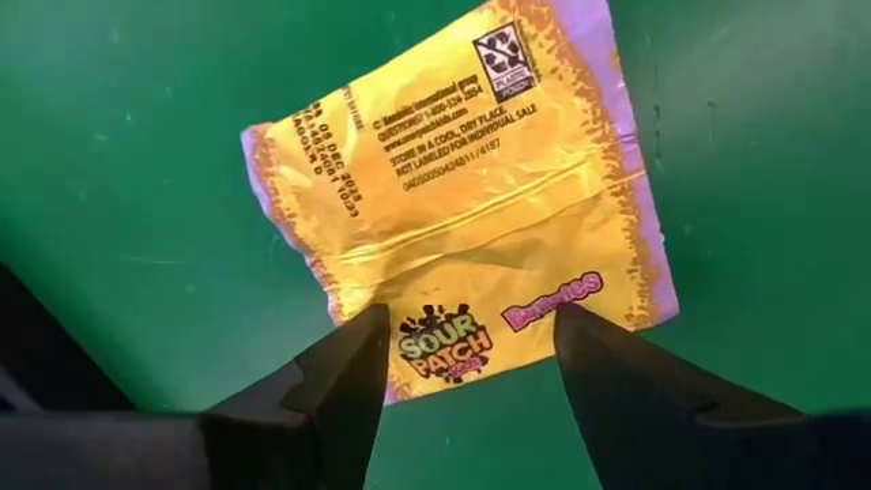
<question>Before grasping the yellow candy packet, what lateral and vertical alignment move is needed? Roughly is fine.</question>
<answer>Left by 0.01 m, up by 0.04 m</answer>
